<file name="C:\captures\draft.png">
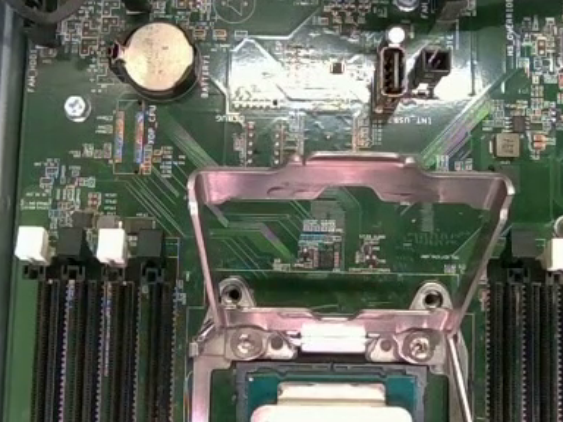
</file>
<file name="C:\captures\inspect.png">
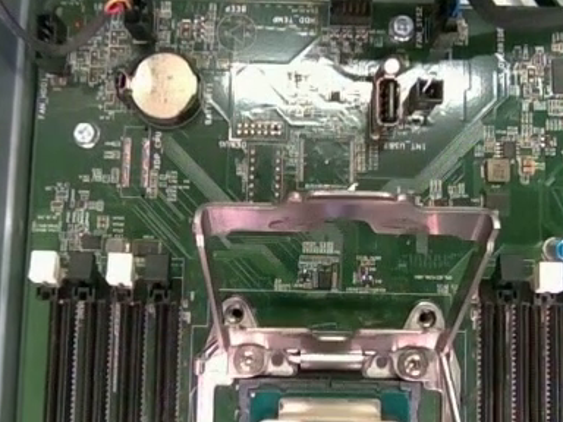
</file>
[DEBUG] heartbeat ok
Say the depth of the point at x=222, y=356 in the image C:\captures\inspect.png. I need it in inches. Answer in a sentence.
Its depth is about 6.5 inches.
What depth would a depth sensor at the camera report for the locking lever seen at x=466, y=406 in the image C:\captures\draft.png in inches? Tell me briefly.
Close to 6.1 inches.
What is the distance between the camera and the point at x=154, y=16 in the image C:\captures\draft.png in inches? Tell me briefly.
Estimated at 6.8 inches.
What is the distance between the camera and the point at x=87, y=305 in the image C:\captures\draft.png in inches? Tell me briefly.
Maybe 6.3 inches.
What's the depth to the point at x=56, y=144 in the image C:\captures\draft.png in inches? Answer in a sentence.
The point at x=56, y=144 in the image C:\captures\draft.png sits about 6.6 inches away.
